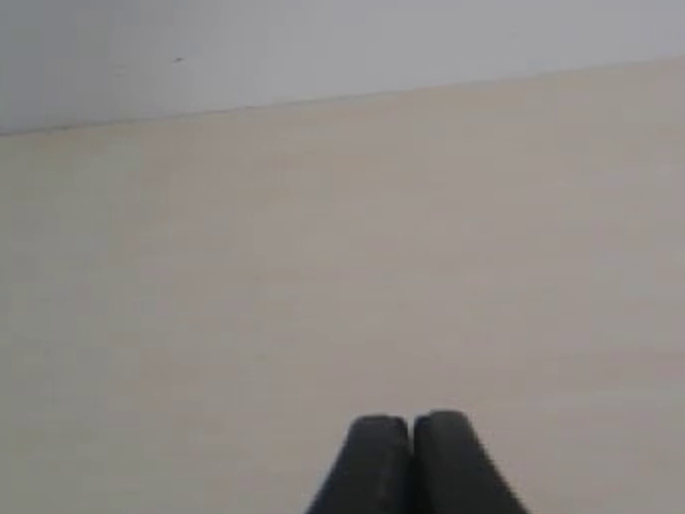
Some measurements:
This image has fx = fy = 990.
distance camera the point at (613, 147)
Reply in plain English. In camera coordinates, the point at (613, 147) has a depth of 57.5 centimeters.
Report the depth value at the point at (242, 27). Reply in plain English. The z-distance from the camera to the point at (242, 27) is 65.6 centimeters.
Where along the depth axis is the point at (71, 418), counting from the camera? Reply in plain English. In this image, the depth of the point at (71, 418) is roughly 43.5 centimeters.
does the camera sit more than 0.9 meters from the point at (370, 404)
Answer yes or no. No.
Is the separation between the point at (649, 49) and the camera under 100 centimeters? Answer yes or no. Yes.
